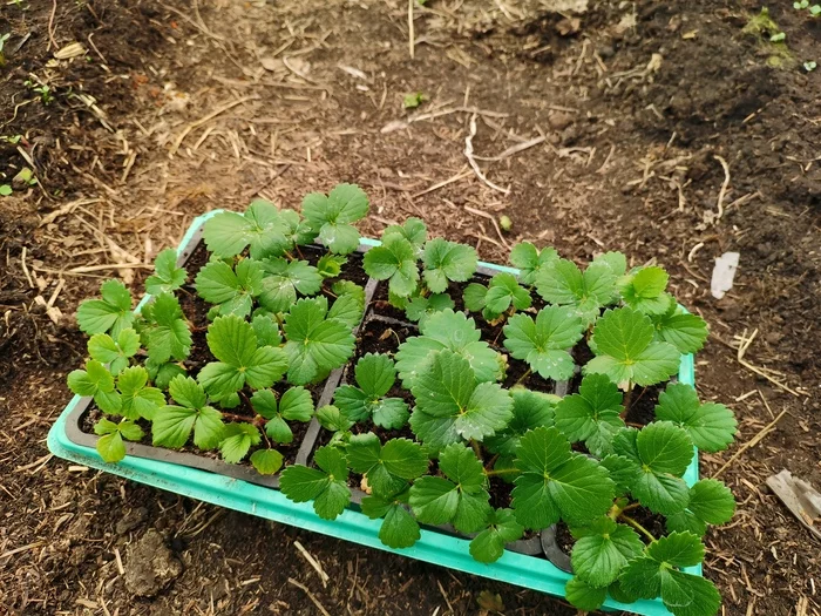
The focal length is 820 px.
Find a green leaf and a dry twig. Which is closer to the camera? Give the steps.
Green leaf: pixel (450, 340), depth ≈ 48.9 cm
Dry twig: pixel (474, 162), depth ≈ 77.8 cm
Comparison: 48.9 < 77.8
Answer: green leaf
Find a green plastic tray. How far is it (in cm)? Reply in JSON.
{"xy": [348, 521], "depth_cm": 51.0}
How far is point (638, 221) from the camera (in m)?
0.732
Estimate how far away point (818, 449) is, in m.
0.615
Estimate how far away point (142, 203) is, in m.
0.729
